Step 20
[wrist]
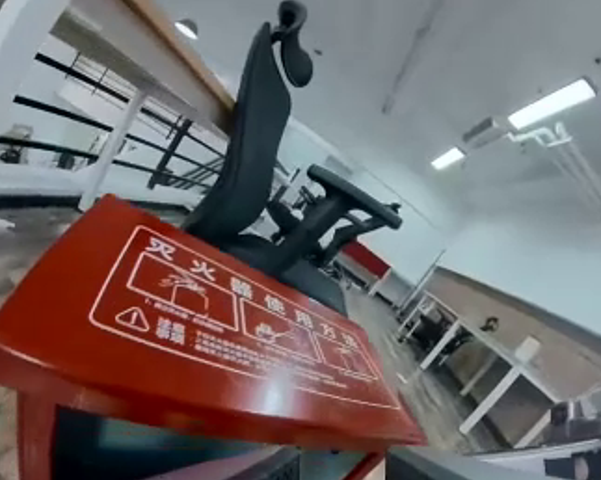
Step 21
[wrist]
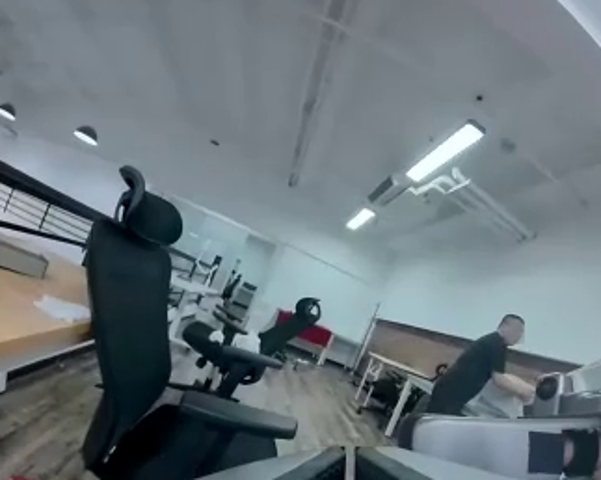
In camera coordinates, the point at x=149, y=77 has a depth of 440.0 cm.
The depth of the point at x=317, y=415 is 242.3 cm.
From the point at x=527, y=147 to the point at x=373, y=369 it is 328.7 cm.
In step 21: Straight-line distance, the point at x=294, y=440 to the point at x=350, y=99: 357.7 cm.
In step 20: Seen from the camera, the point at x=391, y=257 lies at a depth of 557.7 cm.
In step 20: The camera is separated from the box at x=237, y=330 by 20.4 cm.
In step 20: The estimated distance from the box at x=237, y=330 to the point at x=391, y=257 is 570.4 cm.
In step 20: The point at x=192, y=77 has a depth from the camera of 53.5 cm.
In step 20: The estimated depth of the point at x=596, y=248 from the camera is 208.8 cm.
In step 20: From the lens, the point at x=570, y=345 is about 179.2 cm away.
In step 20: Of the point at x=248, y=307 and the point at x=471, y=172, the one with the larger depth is the point at x=471, y=172.
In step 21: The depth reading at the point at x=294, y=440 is 177.1 cm.
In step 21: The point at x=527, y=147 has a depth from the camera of 229.3 cm.
